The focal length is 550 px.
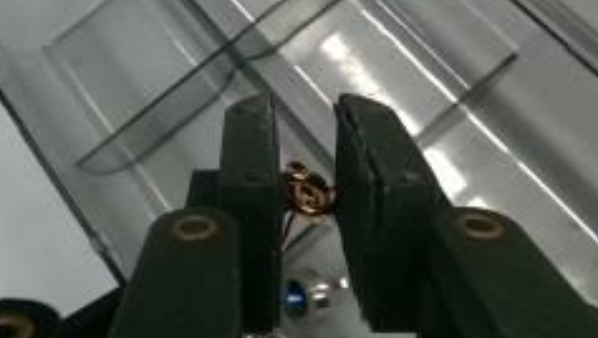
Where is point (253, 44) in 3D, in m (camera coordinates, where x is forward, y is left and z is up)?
(0.175, 0.015, 0.041)

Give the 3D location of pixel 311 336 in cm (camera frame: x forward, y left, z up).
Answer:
(16.6, -0.3, -4.9)

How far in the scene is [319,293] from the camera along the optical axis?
0.537ft

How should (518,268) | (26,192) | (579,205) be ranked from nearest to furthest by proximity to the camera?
(518,268)
(579,205)
(26,192)

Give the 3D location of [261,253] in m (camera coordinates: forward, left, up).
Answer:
(0.075, 0.005, -0.011)

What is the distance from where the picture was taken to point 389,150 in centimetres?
8.1

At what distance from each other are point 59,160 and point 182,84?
0.042m

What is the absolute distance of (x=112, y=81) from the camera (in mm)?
193

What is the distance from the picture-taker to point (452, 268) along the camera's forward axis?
64mm

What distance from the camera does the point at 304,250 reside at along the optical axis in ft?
0.566

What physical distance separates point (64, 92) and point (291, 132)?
8.5 cm

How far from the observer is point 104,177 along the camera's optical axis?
0.599ft

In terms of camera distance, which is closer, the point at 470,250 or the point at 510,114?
the point at 470,250

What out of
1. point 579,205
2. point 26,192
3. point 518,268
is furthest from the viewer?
point 26,192

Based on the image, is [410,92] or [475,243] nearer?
[475,243]

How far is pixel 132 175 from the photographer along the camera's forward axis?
0.602 feet

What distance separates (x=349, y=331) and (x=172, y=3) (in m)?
0.128

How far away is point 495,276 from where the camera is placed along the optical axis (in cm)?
6.2

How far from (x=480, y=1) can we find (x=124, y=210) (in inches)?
5.42

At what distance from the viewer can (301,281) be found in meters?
0.164

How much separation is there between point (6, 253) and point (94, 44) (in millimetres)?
80

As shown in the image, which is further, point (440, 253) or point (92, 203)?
point (92, 203)
